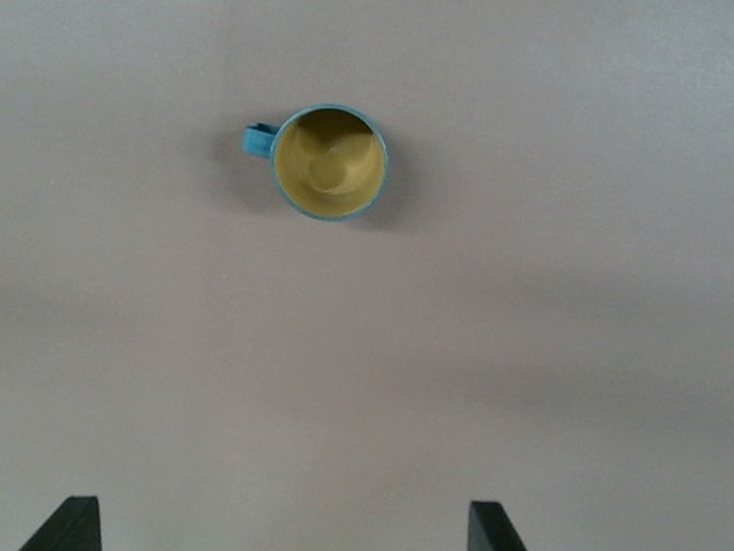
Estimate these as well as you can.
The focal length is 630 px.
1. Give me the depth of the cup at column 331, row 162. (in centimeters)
Roughly 53.5 cm from the viewpoint.
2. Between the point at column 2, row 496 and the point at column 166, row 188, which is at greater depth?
The point at column 2, row 496, by depth.
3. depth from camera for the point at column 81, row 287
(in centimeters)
It's about 56.2 cm away.
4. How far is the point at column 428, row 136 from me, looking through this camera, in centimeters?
Somewhere near 53.2 cm.
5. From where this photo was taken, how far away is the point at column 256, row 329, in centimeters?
The depth is 57.8 cm.
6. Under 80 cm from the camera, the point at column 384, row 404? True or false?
True.
